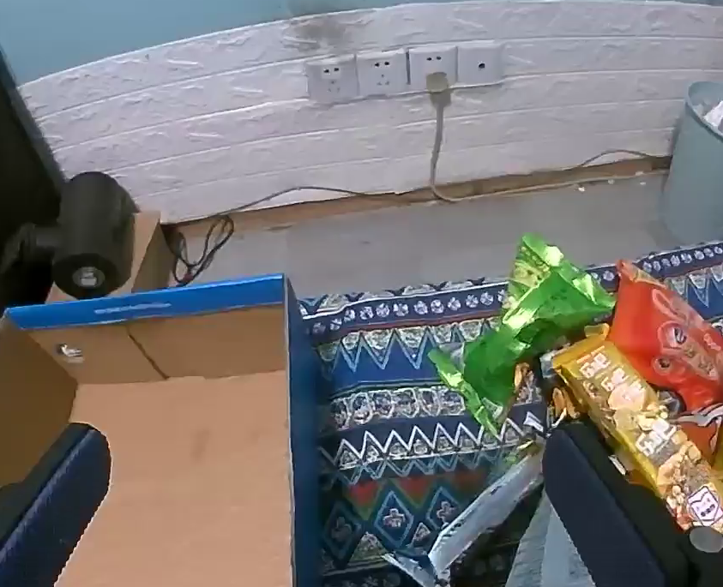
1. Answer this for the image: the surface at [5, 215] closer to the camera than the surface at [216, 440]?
No
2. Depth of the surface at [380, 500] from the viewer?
12.9 inches
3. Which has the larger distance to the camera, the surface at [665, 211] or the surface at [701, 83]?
The surface at [665, 211]
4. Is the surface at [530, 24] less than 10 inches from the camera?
No
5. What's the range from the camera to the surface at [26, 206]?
29.9 inches
